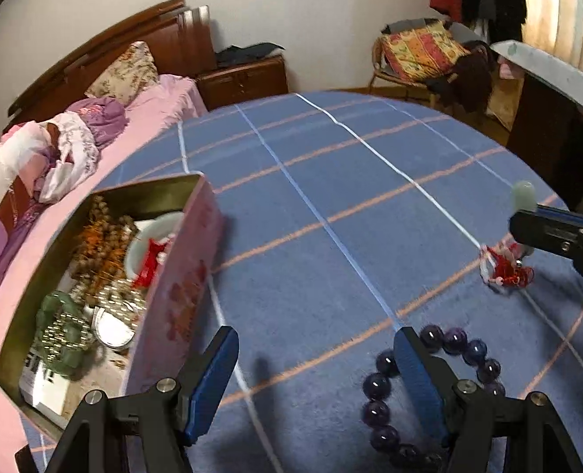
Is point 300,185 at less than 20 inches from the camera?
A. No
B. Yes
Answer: B
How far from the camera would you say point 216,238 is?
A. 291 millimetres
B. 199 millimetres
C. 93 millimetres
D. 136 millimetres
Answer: B
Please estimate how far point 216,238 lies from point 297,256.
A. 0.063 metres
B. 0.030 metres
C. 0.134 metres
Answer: A
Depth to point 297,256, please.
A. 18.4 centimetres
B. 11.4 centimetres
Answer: A
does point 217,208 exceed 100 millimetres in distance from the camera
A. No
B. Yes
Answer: B
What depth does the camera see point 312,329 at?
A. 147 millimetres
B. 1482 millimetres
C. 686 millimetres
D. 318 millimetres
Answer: A
